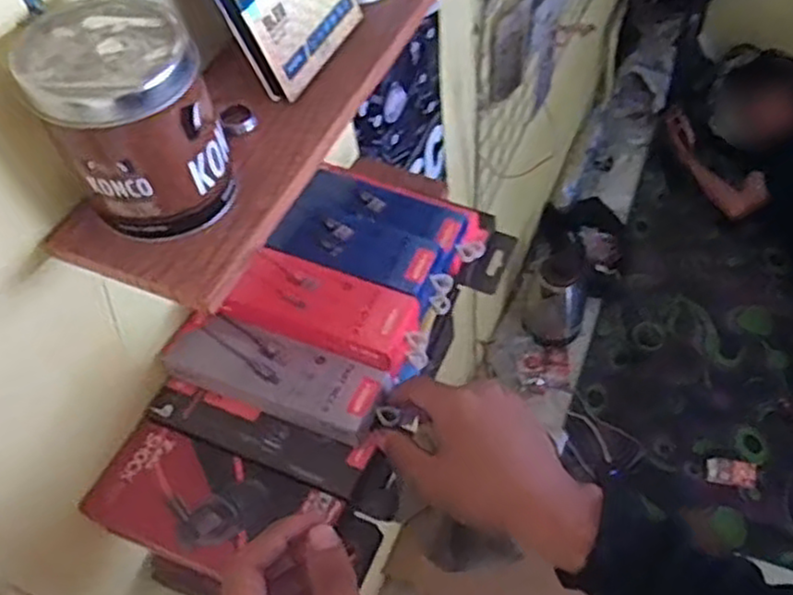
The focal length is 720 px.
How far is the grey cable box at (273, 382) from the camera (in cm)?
51.0
